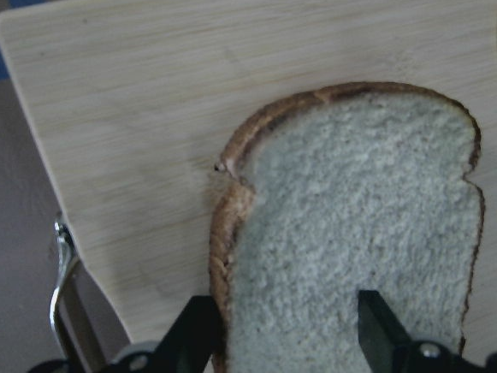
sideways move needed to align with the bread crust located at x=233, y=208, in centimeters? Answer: Left by 2 cm.
